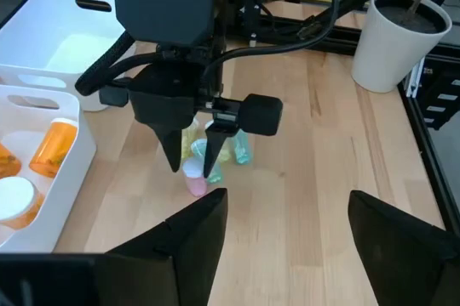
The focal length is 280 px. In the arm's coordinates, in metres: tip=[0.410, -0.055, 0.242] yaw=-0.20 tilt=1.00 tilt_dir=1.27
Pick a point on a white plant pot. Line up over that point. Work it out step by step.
White plant pot: pixel (399, 42)
Going straight down, the gripper lands at: (240, 304)
Error right in the picture ≈ 0.227 m
Error up in the picture ≈ 0.355 m
Picture right, in the arm's axes = (cos(yaw), sin(yaw)) = (cos(-0.20), sin(-0.20)) = (0.980, -0.199)
Picture up, in the arm's axes = (-sin(yaw), cos(yaw)) = (0.199, 0.980)
Move = error right · picture right + error up · picture up = 0.227 · (0.980, -0.199) + 0.355 · (0.199, 0.980) = (0.293, 0.303) m
Goal = tip + move = (0.410, -0.055) + (0.293, 0.303) = (0.703, 0.248) m
Distance to move = √(0.293² + 0.303²) = 0.421 m
Lined up to begin with (within 0.02 m)? 0.421 ≥ 0.02, so no
